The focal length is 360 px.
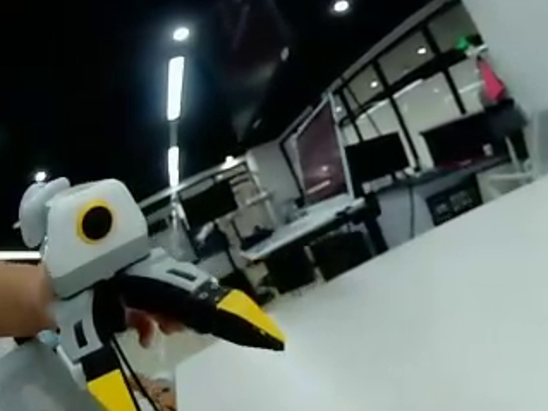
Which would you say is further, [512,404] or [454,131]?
[454,131]

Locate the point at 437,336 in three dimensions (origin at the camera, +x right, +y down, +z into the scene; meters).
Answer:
(0.153, 0.118, 0.299)

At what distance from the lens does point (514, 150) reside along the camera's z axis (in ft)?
6.72

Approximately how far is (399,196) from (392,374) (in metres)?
1.93

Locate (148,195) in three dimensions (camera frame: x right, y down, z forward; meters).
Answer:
(-1.815, -0.229, 5.100)

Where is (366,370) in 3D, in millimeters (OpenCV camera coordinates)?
(83, 148, 296)

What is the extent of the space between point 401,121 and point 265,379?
4.12 meters

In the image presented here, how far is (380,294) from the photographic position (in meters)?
0.48

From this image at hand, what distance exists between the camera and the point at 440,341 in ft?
0.95

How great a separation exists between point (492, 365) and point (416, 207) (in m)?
1.98

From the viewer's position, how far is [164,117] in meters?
3.79

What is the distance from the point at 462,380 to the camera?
0.22 meters

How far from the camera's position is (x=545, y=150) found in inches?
64.65

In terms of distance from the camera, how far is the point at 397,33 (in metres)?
3.39

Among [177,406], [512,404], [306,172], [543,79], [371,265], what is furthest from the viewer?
[543,79]

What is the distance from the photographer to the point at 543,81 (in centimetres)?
171.2

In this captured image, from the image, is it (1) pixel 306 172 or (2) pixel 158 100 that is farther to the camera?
(2) pixel 158 100

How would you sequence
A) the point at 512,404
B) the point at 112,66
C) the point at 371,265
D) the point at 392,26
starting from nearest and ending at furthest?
the point at 512,404, the point at 371,265, the point at 112,66, the point at 392,26

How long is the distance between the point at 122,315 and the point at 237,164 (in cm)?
478.9

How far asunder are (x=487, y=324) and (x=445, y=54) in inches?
141.72

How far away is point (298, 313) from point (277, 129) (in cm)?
449.9

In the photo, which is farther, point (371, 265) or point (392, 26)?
point (392, 26)

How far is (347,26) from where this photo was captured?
3.34 m
